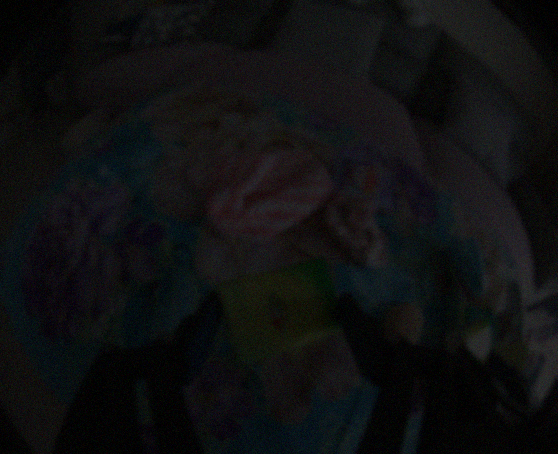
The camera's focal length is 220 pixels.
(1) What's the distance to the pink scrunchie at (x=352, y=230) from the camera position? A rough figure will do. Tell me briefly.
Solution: 213 millimeters from the camera.
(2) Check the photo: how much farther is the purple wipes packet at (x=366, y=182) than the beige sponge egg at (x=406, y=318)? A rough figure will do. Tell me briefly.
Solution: The purple wipes packet at (x=366, y=182) is 72 millimeters farther back.
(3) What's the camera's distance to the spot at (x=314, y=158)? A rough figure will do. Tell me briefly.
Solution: I'd say 270 millimeters.
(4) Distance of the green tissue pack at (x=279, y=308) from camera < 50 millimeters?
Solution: No.
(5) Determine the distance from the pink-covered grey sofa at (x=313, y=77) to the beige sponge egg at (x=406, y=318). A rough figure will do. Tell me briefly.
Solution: Roughly 621 millimeters in a straight line.
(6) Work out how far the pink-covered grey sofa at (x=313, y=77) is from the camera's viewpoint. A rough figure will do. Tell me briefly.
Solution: Around 475 millimeters.
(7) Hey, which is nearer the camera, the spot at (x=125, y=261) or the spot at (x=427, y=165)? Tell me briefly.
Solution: It looks like the spot at (x=125, y=261) is nearer.
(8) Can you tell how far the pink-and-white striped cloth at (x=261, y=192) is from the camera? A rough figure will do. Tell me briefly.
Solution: Its depth is about 219 millimeters.
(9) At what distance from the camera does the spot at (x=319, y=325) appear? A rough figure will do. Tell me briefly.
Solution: Looks like 109 millimeters.
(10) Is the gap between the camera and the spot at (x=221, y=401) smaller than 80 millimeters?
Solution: No.
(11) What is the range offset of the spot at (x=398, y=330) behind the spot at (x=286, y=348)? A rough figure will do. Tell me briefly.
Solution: 77 millimeters.
